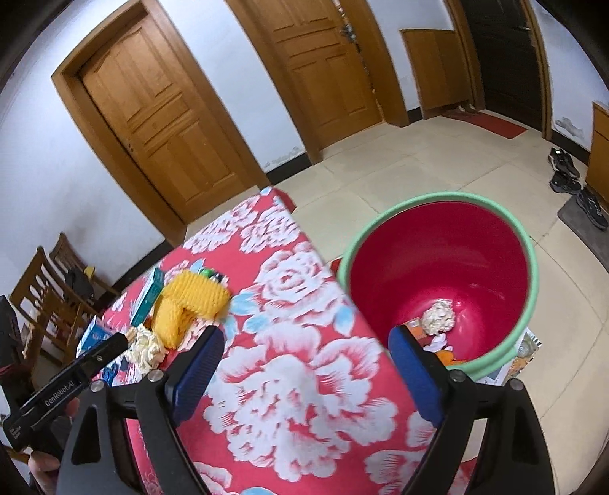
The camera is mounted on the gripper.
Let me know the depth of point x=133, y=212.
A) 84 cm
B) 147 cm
B
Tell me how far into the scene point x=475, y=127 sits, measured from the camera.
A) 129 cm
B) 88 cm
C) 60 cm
A
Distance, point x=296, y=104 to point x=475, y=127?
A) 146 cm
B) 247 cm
A
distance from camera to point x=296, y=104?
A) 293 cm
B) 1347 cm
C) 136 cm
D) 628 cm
C
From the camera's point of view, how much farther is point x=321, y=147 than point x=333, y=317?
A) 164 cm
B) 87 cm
A
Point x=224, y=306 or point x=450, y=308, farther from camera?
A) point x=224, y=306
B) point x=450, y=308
B
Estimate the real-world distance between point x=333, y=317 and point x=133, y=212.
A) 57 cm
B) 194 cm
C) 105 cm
B
